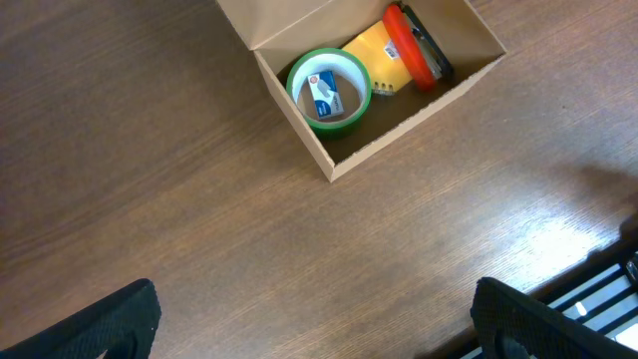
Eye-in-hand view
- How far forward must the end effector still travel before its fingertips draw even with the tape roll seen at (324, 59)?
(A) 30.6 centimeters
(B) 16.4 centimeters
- A
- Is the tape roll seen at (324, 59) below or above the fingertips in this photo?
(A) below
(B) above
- B
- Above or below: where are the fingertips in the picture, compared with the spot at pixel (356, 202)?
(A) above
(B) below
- B
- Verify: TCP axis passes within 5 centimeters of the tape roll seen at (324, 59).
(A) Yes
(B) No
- A
